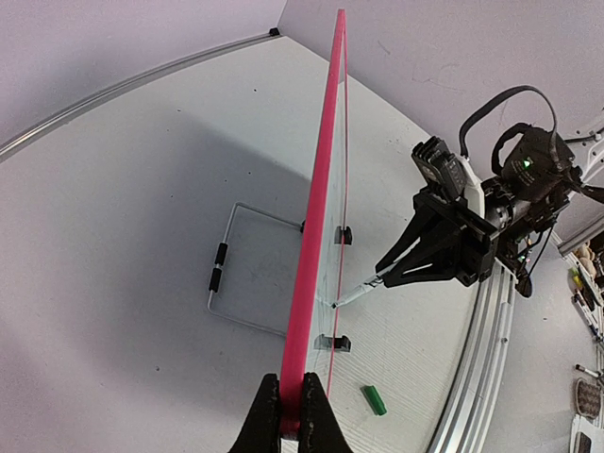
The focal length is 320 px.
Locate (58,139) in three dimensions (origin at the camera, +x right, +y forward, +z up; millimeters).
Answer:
(-352, 381, 122)

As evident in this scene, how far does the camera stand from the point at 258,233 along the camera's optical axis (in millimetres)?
418

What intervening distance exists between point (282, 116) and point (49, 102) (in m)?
0.41

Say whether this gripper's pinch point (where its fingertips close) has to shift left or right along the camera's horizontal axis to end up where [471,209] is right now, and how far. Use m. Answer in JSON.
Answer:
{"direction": "right", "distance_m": 0.164}

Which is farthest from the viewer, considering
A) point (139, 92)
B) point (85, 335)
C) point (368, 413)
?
point (139, 92)

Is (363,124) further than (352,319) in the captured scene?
Yes

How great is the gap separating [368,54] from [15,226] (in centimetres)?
82.9

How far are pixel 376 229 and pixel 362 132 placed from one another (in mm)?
242

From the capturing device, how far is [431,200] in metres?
0.29

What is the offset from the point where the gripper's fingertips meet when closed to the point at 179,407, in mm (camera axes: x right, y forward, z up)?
(-115, 178, -135)

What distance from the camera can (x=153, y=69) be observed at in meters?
0.54

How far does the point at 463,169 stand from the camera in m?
0.24

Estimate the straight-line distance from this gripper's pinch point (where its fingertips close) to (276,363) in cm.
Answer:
26.2

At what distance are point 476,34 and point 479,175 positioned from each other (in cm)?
36.4

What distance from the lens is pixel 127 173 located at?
396 millimetres

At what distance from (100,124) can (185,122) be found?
0.457ft

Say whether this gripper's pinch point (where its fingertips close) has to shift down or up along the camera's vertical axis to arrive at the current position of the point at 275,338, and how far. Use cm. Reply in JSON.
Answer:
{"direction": "down", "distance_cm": 8.2}

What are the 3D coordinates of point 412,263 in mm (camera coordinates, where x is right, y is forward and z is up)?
(107, 276, -39)

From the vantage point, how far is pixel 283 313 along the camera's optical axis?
1.211 feet

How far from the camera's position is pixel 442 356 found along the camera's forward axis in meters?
0.41

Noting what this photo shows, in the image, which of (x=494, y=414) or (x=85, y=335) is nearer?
(x=85, y=335)

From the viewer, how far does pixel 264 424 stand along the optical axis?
0.06m

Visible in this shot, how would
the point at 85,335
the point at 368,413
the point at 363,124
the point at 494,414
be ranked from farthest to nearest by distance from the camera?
the point at 363,124 > the point at 494,414 > the point at 368,413 > the point at 85,335

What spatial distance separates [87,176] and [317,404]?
1.392 feet

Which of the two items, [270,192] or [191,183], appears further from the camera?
[270,192]

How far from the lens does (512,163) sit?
10.13 inches

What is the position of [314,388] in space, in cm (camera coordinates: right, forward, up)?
(0.6, 8.0, -4.6)
